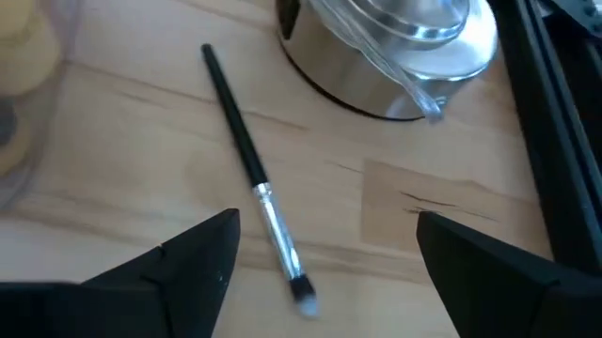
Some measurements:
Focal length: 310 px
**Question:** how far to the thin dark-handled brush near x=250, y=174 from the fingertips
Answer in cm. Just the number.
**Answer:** 4.3

